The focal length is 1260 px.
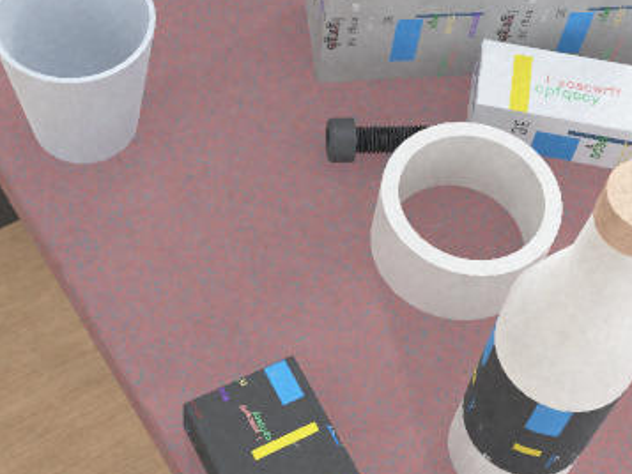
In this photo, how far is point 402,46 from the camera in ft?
2.338

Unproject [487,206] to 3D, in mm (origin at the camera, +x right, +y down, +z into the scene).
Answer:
(95, -17, 698)

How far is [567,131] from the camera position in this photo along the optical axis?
695mm

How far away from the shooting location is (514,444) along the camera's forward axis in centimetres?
55.1

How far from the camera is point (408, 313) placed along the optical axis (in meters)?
0.659

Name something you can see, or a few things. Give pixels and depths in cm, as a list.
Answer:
- bottle [569, 342]: 48.0 cm
- cup [77, 41]: 69.2 cm

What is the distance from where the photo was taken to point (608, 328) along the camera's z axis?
471 mm

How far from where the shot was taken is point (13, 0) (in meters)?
0.644

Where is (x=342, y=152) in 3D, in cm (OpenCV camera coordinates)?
(1.5, -4.6, 68.8)

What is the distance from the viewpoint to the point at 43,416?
1424mm

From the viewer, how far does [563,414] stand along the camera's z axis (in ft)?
1.687
